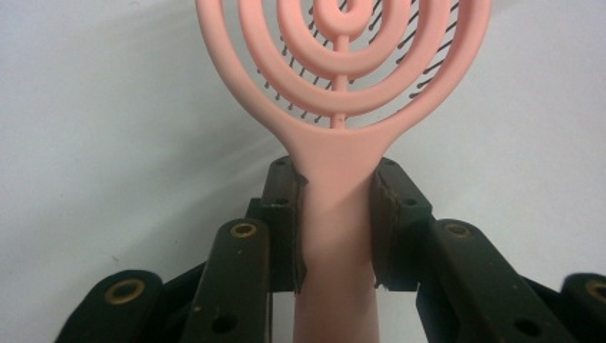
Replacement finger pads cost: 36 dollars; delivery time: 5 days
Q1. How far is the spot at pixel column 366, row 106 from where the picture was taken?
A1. 7.1 cm

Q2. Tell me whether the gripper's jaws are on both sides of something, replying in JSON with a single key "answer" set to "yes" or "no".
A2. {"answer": "yes"}

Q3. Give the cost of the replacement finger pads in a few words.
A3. 36 dollars

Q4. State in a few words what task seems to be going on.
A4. Gripping a hairbrush by its handle

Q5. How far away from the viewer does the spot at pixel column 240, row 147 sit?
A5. 15.5 cm

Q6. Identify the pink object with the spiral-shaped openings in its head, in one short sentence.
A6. It is a hairbrush.

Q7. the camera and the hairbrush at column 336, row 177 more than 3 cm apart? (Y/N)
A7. Y

